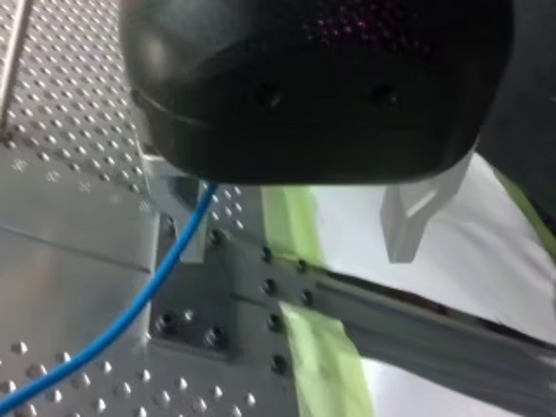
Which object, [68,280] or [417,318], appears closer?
[68,280]

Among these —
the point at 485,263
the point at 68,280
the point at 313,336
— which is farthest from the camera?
the point at 485,263

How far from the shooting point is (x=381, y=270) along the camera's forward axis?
1.457 ft

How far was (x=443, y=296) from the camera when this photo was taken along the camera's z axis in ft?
1.523

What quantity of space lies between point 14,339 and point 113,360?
4.7 centimetres

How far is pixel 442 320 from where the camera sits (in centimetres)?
45.0

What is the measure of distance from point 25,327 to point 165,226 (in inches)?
4.47

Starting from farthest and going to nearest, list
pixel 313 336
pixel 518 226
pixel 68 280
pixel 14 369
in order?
1. pixel 518 226
2. pixel 313 336
3. pixel 68 280
4. pixel 14 369

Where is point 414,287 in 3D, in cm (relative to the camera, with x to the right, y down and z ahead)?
(11.5, 6.7, 45.0)

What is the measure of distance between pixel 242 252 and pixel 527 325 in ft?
1.002

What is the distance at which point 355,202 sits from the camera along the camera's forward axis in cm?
50.6

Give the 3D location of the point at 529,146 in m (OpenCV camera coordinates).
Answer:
(0.367, -0.090, 0.795)

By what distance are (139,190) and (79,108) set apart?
0.090 metres

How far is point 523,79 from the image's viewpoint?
788mm

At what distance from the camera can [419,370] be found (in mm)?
389

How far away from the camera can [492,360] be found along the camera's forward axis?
0.445 meters

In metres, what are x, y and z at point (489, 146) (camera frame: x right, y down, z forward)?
(0.324, -0.094, 0.831)

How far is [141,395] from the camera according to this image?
25.4 centimetres

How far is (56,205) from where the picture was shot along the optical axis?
314mm

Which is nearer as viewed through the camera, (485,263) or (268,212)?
(268,212)

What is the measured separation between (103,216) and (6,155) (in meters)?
0.070

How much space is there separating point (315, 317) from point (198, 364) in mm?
100
